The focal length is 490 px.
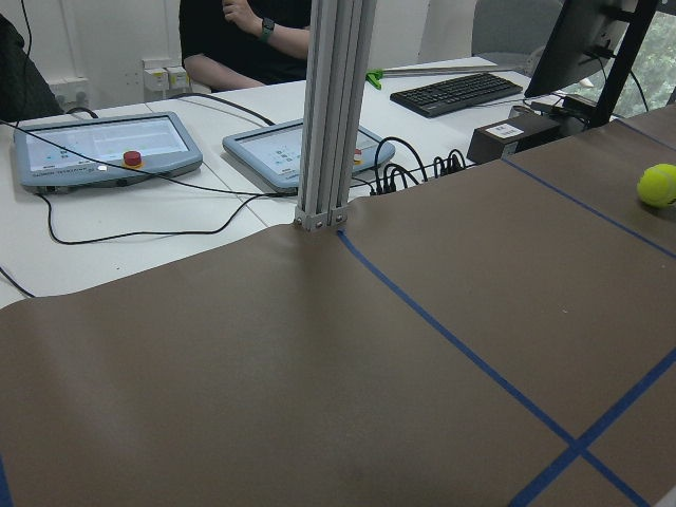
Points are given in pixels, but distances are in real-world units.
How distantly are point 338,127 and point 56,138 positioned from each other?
0.625m

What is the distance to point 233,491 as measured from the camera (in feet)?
1.200

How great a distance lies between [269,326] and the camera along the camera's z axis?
498 mm

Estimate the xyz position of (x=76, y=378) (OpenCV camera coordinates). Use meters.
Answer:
(-0.227, 0.107, 0.426)

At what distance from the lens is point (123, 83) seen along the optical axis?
2.247 meters

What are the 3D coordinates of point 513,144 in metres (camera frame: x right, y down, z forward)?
(0.372, -0.236, 1.037)

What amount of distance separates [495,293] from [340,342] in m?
0.207

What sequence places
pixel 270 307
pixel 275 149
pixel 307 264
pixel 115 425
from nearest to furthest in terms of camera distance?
pixel 115 425, pixel 270 307, pixel 307 264, pixel 275 149

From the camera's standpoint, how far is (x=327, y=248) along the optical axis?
60.7 centimetres

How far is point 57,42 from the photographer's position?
2017 millimetres

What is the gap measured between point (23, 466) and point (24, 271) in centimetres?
39.0

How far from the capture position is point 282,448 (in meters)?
0.397

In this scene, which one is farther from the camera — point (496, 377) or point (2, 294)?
point (2, 294)

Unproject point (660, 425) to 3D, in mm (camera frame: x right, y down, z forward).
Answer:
(301, 159, 455)

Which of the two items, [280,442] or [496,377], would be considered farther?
[496,377]

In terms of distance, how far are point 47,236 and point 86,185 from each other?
12.3 centimetres

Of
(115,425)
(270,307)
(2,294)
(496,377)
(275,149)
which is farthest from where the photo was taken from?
(275,149)

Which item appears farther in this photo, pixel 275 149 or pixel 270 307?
pixel 275 149

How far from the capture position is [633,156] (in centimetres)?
93.9

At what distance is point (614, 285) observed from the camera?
61.5cm

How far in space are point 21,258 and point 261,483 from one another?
529mm

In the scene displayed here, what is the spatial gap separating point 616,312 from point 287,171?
0.577 meters

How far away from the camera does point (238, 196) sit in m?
0.870
